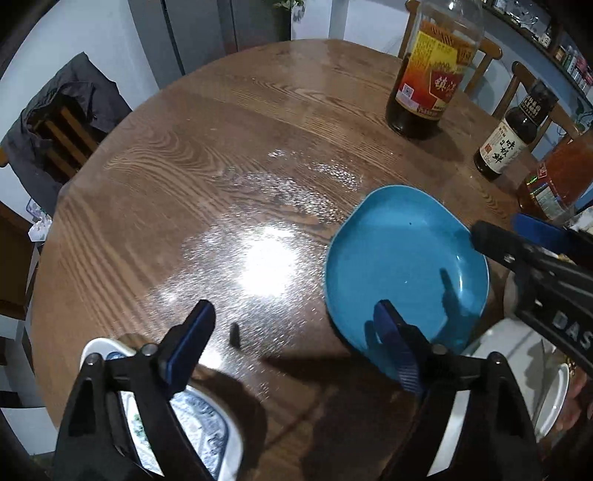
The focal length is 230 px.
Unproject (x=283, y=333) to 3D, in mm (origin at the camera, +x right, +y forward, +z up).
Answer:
(-10, 147, -63)

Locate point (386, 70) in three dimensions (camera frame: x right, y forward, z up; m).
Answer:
(0.149, 0.282, 0.289)

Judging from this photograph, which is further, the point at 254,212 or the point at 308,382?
the point at 254,212

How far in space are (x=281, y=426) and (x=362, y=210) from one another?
167 mm

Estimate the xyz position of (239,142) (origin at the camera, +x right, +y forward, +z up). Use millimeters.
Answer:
(-58, 207, 99)

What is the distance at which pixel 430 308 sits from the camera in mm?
151

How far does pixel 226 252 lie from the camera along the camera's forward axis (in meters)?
0.166

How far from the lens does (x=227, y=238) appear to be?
17.0 centimetres

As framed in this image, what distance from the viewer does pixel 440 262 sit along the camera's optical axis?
0.161 m

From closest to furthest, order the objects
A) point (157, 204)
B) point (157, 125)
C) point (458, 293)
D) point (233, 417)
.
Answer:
point (233, 417)
point (458, 293)
point (157, 204)
point (157, 125)

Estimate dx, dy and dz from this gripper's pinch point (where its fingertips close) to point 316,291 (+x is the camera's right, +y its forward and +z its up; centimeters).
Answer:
(1.3, 2.7, 0.0)

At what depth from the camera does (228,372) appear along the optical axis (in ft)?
0.442

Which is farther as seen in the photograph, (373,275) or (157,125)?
(157,125)

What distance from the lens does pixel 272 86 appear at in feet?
0.811

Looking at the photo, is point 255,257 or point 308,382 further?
point 255,257

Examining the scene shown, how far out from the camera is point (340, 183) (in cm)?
19.1

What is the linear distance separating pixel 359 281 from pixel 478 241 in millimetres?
87

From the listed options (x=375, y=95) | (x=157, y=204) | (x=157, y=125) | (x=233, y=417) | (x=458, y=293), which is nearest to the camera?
(x=233, y=417)

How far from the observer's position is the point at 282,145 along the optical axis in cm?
20.5

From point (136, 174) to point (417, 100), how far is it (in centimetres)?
30.0

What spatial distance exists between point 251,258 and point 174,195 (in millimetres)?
99

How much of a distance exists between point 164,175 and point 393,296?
23.4 centimetres

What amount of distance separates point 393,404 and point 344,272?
11.2 centimetres

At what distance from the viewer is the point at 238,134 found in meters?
0.212

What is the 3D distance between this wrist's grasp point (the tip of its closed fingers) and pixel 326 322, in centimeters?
3.6

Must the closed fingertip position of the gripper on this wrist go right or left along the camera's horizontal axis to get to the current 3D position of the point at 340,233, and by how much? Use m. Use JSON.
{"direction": "right", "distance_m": 0.028}

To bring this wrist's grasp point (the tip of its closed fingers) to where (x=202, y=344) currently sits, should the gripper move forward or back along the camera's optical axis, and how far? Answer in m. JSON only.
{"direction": "back", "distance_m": 0.037}
